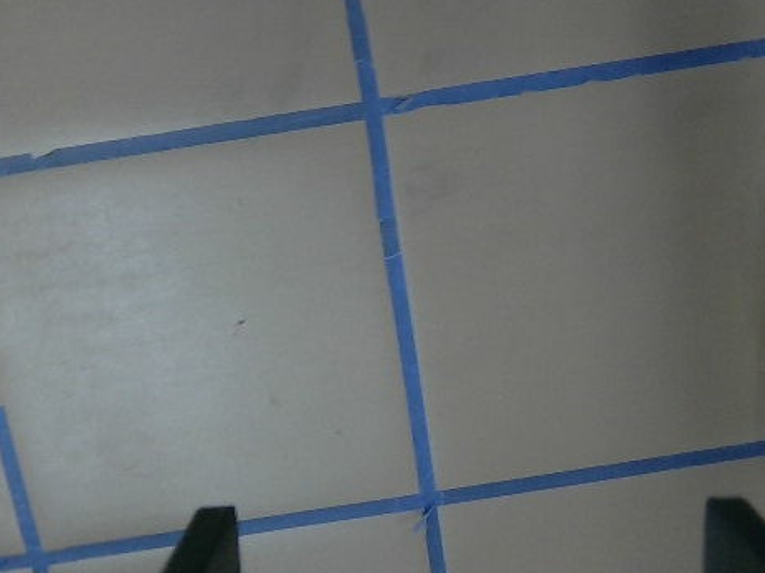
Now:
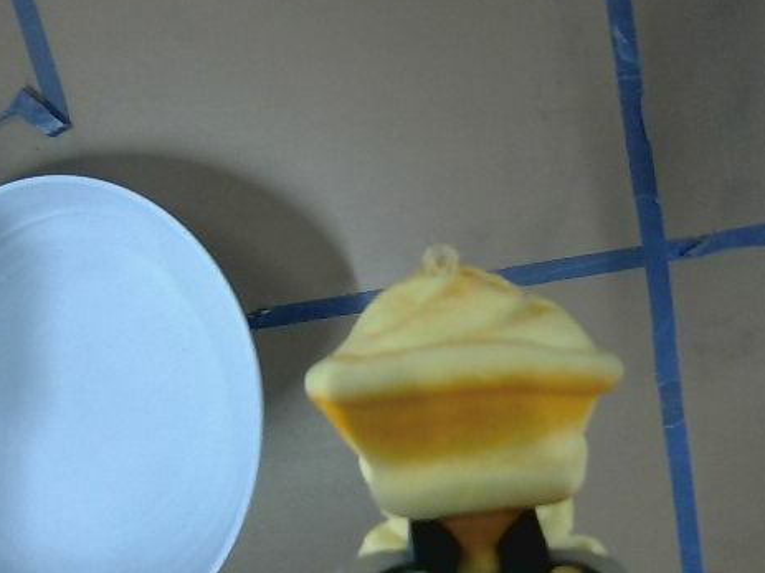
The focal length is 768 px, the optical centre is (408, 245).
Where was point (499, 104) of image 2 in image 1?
out of view
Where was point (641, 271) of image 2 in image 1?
[362, 123]
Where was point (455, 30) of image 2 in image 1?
out of view
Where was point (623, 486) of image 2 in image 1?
[355, 311]
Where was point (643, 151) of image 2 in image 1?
[359, 23]
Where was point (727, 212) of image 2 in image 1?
[425, 76]
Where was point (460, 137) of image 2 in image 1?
[217, 6]
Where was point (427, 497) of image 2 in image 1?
moved
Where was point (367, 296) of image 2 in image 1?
[142, 138]
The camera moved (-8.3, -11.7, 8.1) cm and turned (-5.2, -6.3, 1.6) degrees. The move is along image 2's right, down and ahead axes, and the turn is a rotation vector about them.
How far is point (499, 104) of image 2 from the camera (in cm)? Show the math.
Same point in image 1: out of view, so can't triangulate
Depth ≈ 31.8 cm
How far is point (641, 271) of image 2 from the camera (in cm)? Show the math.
Same point in image 1: (362, 123)
Lens distortion: small
Without the rotation = (362, 123) rotated by (5.2, 6.3, -1.6) degrees = (442, 51)
Shift in y = 51 - 271 = -220 px
Pixels from centre = 51 - 245 = -194 px
Depth = (focal length · move down - pixels from centre · move ahead) / shift = (768 · (-11.7) - (-194) · 8.1) / (-220) = (-8985.6 - (-1571.4)) / (-220) = -7414.2 / (-220) = 33.7 cm
